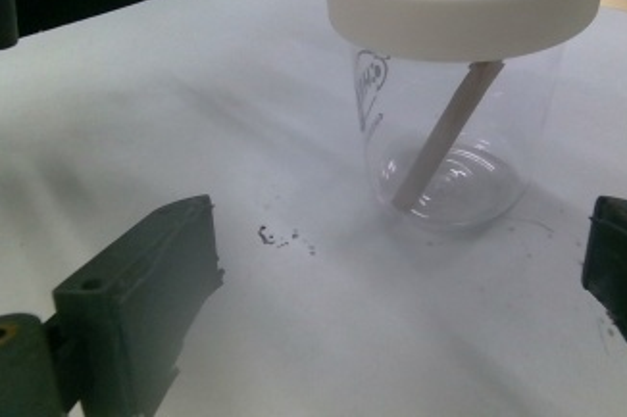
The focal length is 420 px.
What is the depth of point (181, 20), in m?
0.38
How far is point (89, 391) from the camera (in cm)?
6.0
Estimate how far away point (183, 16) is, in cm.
38.7
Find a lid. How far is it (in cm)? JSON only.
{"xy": [422, 8], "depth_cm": 10.2}
